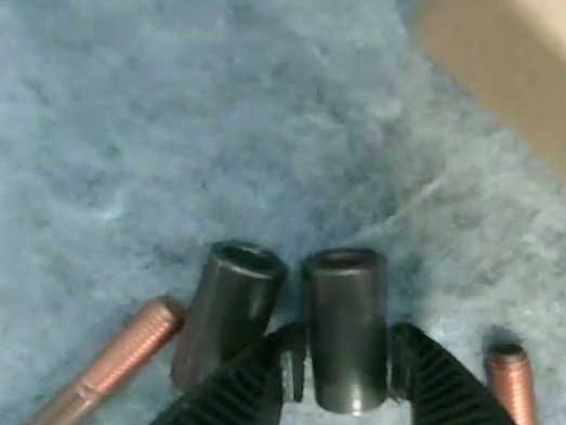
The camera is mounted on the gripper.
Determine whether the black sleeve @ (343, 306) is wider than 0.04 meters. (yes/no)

No.

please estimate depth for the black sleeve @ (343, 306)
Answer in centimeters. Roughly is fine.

10 centimeters.

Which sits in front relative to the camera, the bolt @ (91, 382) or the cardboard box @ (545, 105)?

The cardboard box.

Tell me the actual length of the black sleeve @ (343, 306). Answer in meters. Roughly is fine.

0.04 meters.

